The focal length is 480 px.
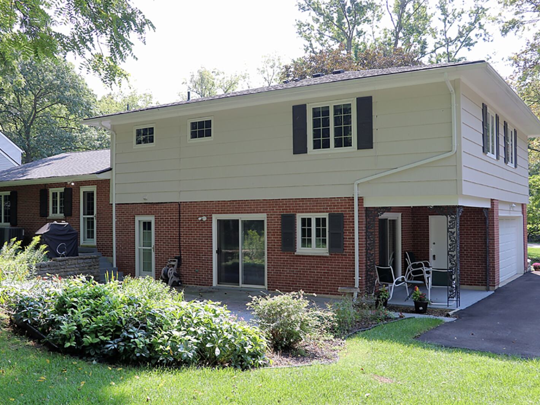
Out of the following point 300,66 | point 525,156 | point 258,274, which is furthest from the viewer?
point 300,66

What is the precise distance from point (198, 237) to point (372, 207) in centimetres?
488

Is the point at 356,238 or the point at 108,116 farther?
the point at 108,116

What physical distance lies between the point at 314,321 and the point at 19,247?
28.0 feet

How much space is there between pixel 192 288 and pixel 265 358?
23.8 ft

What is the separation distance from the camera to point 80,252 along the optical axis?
14896mm

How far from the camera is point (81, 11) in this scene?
365 inches

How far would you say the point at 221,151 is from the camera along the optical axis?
12768mm

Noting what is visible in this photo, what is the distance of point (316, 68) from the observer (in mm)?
27803

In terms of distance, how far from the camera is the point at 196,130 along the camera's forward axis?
1322 cm

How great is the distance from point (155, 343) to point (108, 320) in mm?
693

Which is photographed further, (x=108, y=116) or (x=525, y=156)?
(x=525, y=156)

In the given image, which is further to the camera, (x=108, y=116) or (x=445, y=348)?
(x=108, y=116)

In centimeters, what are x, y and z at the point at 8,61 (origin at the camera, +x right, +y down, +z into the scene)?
(-568, -306, 1025)

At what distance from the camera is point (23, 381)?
4.48m

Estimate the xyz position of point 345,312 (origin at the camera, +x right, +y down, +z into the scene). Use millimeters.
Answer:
(1279, 1874, 8133)

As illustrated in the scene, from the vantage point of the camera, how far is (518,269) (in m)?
16.7

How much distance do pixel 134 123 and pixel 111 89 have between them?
3.06 metres

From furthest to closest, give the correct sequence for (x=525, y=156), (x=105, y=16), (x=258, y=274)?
(x=525, y=156)
(x=258, y=274)
(x=105, y=16)

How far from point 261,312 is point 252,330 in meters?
0.76

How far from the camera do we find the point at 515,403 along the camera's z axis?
15.3ft

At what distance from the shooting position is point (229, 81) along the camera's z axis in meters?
41.7

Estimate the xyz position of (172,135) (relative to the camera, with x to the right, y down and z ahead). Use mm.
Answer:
(-2795, -1920, 13523)
